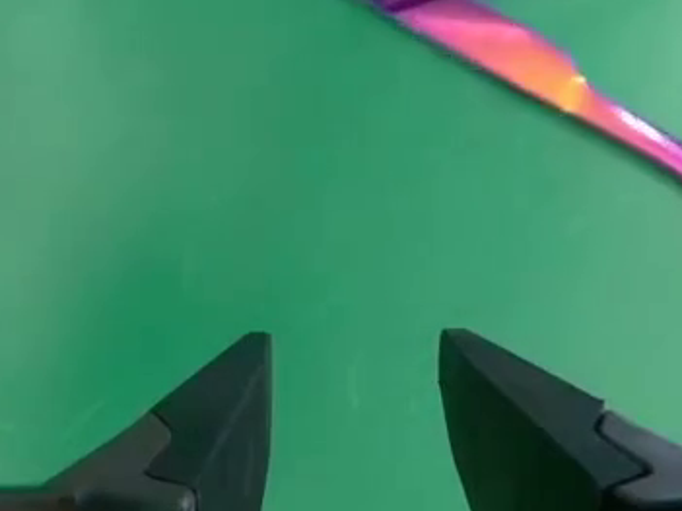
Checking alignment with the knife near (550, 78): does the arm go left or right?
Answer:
right
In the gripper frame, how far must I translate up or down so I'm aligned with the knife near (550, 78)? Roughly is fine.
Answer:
up: 4 cm
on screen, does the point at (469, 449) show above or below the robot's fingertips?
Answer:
below
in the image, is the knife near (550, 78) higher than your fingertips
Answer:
yes
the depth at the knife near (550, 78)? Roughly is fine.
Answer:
21 cm
